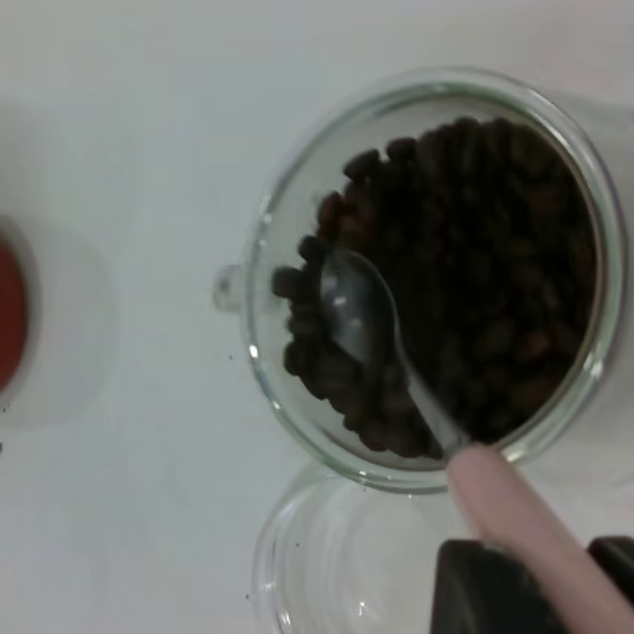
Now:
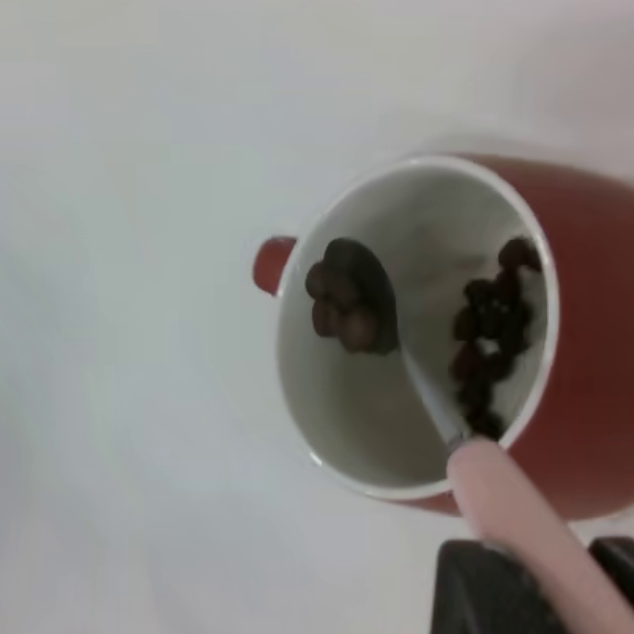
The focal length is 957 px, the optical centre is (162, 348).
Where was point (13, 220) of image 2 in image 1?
out of view
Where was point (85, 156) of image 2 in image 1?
out of view
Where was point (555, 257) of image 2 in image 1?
out of view
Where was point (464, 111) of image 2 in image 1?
out of view
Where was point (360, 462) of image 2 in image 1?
out of view
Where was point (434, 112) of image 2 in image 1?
out of view
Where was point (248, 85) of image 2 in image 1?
out of view
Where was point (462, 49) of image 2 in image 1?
out of view
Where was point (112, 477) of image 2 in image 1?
out of view
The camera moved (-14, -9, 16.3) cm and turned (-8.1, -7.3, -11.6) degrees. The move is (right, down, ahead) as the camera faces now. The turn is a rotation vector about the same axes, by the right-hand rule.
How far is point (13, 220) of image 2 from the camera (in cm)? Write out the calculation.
In image 1: out of view, so can't triangulate
Depth by eye ~ 52.3 cm
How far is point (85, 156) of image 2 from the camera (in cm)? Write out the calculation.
In image 1: out of view, so can't triangulate
Depth by eye ~ 47.3 cm
